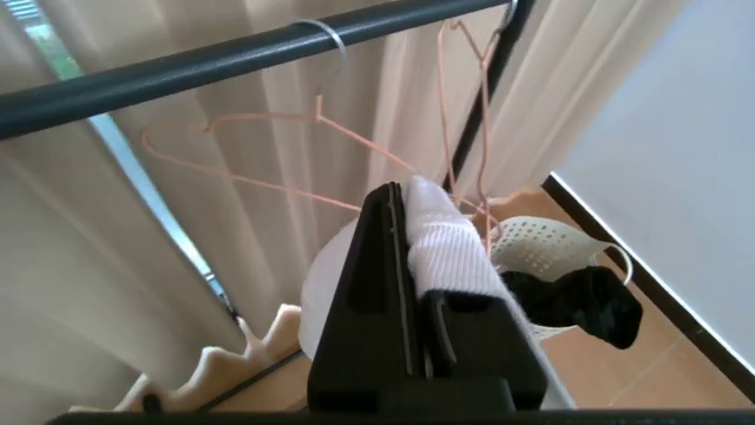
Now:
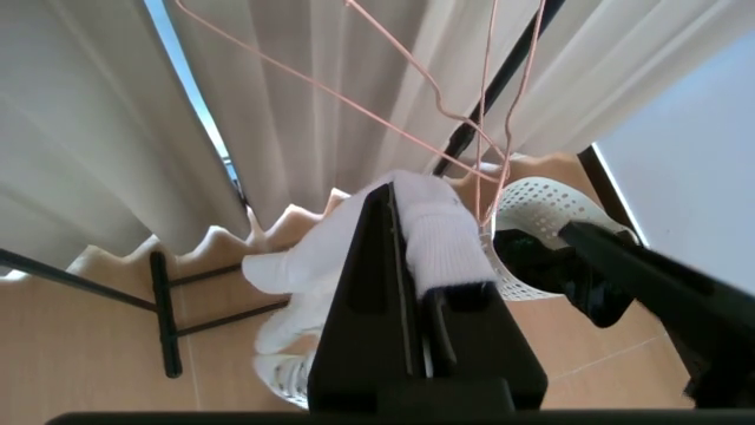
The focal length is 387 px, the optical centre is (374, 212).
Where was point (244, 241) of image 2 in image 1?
[242, 355]
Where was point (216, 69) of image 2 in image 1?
[191, 199]
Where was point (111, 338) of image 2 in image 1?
out of view
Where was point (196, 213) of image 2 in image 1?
[186, 340]
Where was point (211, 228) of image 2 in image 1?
[204, 350]
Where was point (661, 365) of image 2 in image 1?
[691, 371]
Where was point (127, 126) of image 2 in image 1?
[106, 274]
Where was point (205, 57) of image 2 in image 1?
[179, 192]
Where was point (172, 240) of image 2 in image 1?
[165, 375]
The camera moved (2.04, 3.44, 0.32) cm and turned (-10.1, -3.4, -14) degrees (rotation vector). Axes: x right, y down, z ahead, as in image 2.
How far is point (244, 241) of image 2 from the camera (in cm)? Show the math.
Same point in image 1: (242, 355)
Lens distortion: small
With the camera's turn undone = (242, 355) rotated by (10.1, 3.4, 14) degrees = (251, 249)
Shift in y = 249 - 241 = 8 px, too small to triangulate
Estimated depth ≈ 135.9 cm
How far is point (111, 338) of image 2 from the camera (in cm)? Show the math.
Same point in image 1: out of view, so can't triangulate
Estimated depth ≈ 119.1 cm
